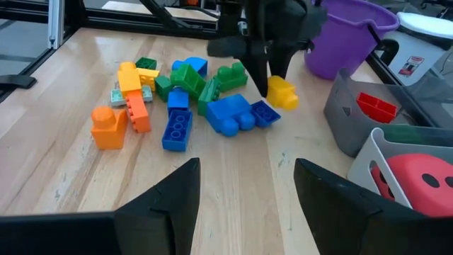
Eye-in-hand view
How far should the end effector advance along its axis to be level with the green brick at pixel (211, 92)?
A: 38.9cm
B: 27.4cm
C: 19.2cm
B
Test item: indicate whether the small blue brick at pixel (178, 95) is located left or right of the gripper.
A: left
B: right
A
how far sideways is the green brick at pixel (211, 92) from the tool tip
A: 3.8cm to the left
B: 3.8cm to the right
A
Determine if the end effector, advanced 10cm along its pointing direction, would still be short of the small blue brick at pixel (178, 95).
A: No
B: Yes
B
